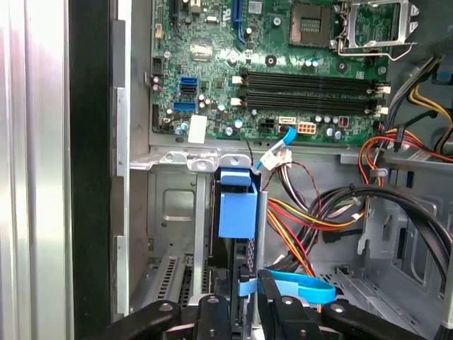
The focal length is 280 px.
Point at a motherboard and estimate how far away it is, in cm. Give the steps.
Pixel: (252, 65)
Opposite edges: (151, 64), (386, 74)
Size in pixels = √((386 − 151)² + (74 − 64)²) = 235 px
True size ≈ 24.4 cm
Depth = focal length × true size ÷ size in pixels = 280 × 24.4 ÷ 235 = 29.1 cm
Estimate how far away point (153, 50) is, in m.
0.279
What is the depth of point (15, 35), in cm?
28.9
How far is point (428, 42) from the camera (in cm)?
25.2
